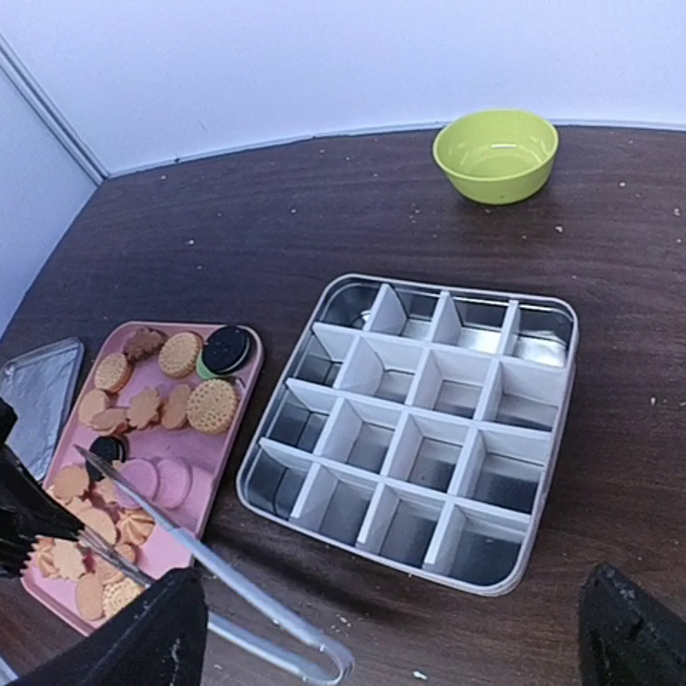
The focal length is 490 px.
Which side would I find the pink tray at <163, 553> on relative to my fingers, left or right?
left
Looking at the image, how far left or right of the fingertips is the yellow-green bowl at <496, 153> (inches)? Round it. Number only. Count left as positive.
-4
How far forward is the yellow-green bowl at <496, 153>, measured from the fingertips along where the gripper points (inches)? Round it. Number only.
17
